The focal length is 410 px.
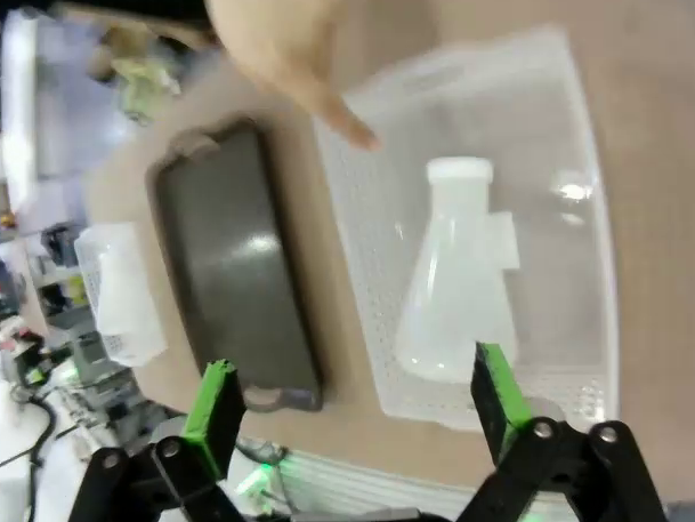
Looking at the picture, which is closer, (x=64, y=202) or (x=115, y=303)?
(x=115, y=303)

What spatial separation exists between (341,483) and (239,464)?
29.7 centimetres

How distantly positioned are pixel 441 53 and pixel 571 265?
0.216m

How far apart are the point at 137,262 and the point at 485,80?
2.271 feet

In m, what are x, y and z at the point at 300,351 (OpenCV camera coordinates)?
(-0.062, 0.119, 0.535)

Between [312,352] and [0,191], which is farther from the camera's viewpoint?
[0,191]

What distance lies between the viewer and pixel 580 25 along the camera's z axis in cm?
25.3

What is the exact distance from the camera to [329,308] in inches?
19.18

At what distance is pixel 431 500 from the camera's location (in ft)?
2.333

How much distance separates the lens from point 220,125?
48.4cm

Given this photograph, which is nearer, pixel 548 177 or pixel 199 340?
pixel 548 177

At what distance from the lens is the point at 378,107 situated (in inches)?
15.03

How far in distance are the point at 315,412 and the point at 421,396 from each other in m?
0.240

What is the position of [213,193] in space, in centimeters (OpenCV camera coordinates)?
(-18.7, -9.5, 55.8)

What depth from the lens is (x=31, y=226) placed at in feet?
15.279

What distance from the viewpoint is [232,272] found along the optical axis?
577 millimetres

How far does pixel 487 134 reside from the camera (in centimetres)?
32.7

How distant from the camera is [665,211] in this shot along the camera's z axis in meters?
0.253

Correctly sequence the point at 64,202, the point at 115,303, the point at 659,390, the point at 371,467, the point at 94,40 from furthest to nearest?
1. the point at 64,202
2. the point at 94,40
3. the point at 115,303
4. the point at 371,467
5. the point at 659,390

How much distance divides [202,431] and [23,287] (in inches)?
103.16

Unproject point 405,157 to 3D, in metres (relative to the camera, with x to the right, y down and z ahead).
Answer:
(0.054, -0.097, 0.378)

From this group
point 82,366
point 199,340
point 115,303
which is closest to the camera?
point 199,340

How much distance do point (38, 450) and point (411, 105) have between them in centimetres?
103.5
